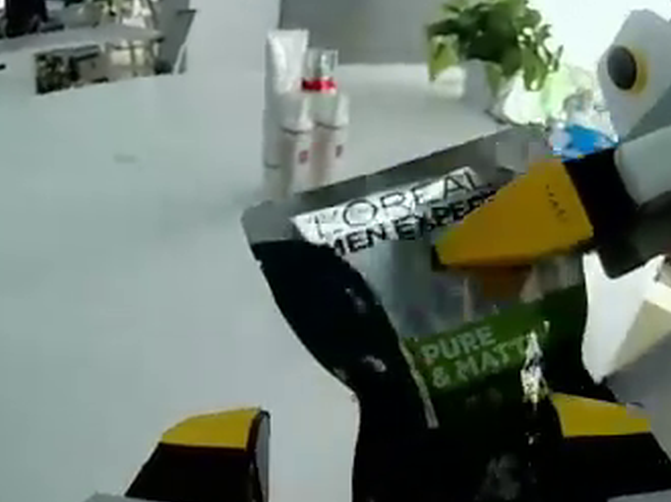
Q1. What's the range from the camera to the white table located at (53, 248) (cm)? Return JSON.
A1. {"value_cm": 35.7}

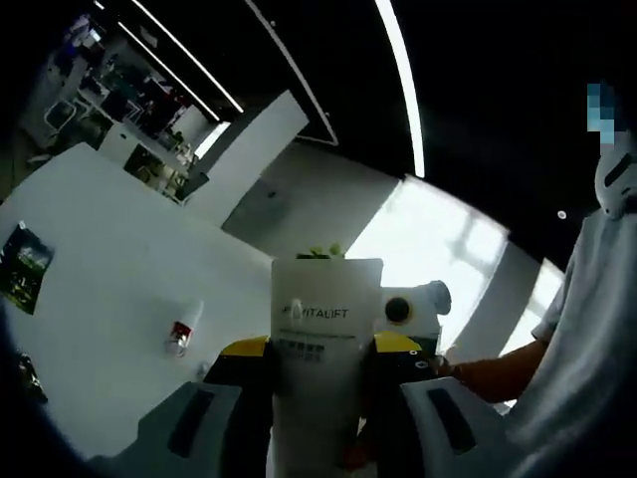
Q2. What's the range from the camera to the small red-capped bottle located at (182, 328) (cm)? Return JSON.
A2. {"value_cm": 27.7}

